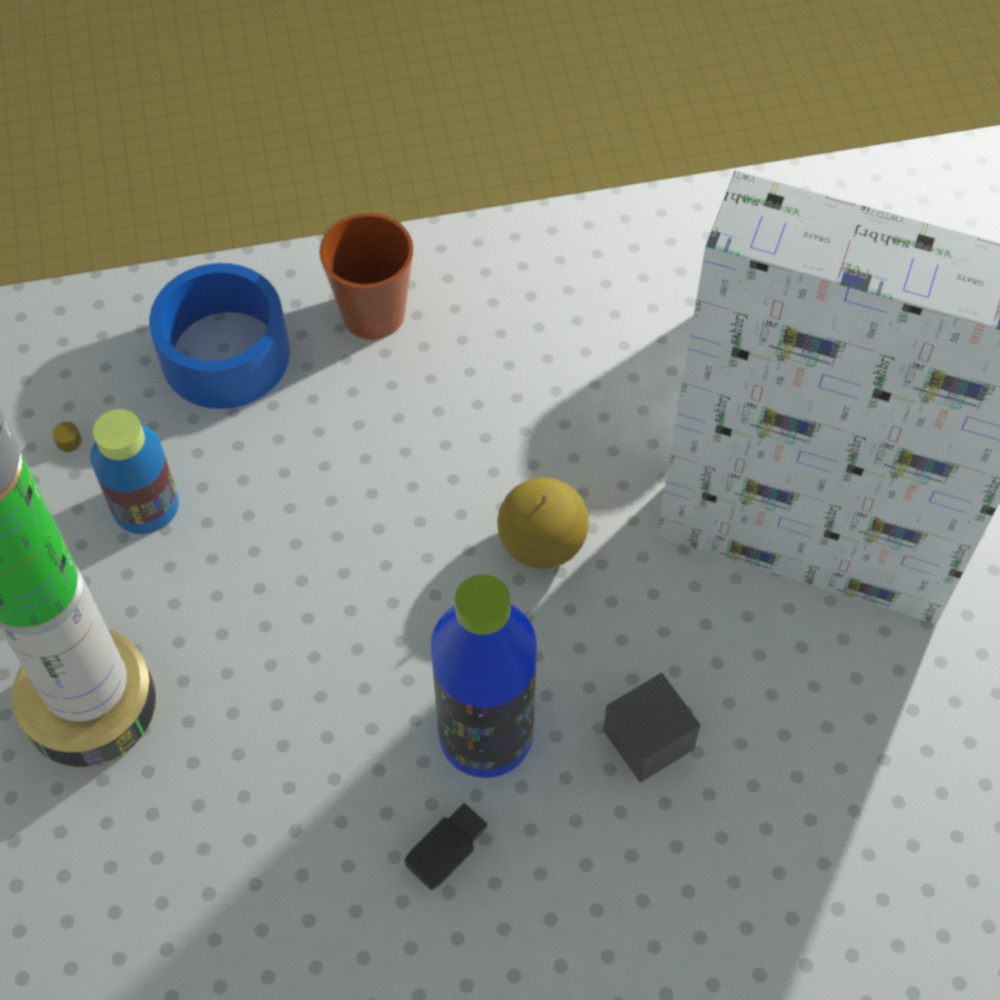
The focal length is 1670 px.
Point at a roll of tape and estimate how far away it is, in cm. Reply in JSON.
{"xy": [212, 299], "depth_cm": 121.3}
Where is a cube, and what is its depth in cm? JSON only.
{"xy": [651, 727], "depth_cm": 102.2}
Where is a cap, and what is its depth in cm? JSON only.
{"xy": [66, 436], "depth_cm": 116.2}
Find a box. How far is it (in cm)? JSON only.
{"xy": [839, 397], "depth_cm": 93.1}
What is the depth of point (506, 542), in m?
1.10
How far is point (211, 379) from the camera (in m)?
1.16
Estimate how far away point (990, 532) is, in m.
1.14
